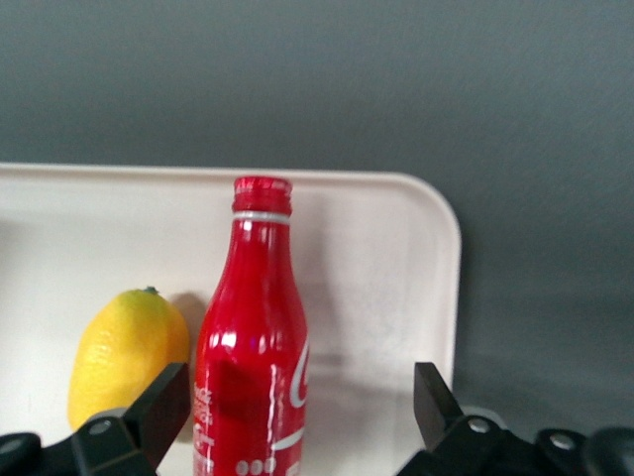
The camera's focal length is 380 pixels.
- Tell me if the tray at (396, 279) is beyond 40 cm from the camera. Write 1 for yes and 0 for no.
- 0
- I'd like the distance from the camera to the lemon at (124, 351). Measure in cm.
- 17.9 cm
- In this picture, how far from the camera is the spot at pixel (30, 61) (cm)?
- 27.6 cm
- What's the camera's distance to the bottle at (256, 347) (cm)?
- 16.1 cm
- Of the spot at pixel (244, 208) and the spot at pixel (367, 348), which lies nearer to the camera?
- The spot at pixel (244, 208)
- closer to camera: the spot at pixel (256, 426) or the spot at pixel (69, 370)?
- The spot at pixel (256, 426)
